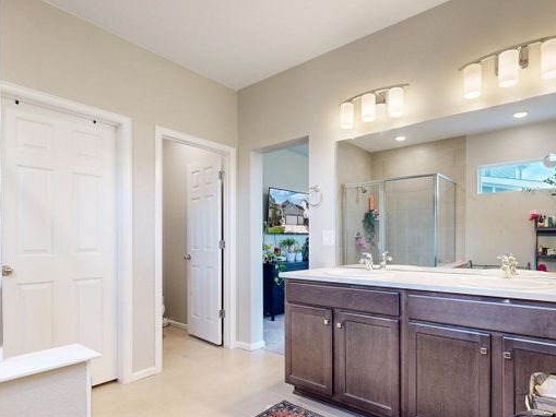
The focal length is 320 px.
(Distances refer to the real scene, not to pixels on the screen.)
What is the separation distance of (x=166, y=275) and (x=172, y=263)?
0.22 meters

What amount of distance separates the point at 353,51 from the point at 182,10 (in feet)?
4.20

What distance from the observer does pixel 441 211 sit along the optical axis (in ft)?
6.81

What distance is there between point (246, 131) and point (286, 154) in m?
1.65

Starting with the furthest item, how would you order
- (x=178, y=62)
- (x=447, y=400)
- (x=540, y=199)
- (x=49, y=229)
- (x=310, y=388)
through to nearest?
(x=178, y=62), (x=49, y=229), (x=310, y=388), (x=540, y=199), (x=447, y=400)

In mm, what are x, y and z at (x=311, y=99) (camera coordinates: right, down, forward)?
(352, -953, 2969)

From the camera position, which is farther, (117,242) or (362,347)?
(117,242)

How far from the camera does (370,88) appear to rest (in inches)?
101

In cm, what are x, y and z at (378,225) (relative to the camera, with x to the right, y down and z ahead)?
(84, 15, 246)

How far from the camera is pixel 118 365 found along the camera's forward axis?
8.72ft

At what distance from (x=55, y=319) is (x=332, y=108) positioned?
8.66 feet

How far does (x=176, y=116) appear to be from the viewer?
3.17 m

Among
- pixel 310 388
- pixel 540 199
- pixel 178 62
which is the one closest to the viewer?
pixel 540 199

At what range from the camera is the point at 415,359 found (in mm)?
1514

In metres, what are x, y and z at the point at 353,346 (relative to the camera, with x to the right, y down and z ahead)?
(0.47, 0.85, 1.80)

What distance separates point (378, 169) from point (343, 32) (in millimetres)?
1108

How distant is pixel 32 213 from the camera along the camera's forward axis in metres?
2.47

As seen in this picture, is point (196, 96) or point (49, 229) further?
point (196, 96)

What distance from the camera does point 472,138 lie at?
1974mm

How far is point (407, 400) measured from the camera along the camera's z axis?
1520 mm

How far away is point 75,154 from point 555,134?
3211 mm

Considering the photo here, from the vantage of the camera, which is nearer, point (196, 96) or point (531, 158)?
point (531, 158)

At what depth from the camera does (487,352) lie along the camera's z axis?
4.19 feet
